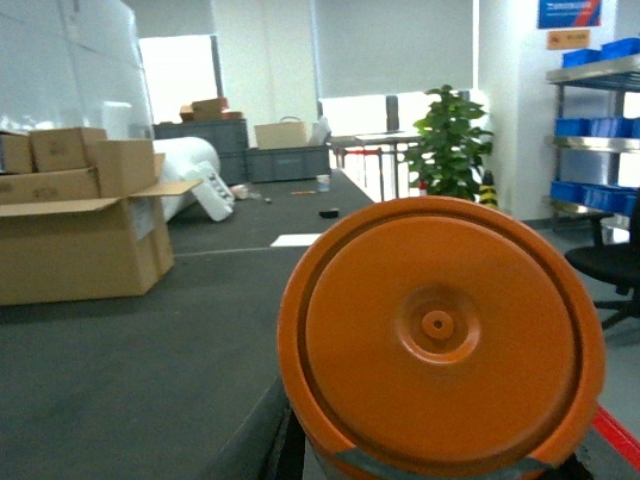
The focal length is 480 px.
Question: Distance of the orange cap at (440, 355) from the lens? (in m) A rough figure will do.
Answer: 0.06 meters

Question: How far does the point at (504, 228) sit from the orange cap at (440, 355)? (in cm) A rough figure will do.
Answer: 2 centimeters

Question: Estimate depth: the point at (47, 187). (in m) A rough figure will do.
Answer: 1.19 meters

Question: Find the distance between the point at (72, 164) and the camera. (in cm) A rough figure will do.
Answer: 120 centimeters

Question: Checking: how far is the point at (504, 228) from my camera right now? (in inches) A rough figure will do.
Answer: 3 inches

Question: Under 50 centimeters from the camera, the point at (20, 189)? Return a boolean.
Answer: false

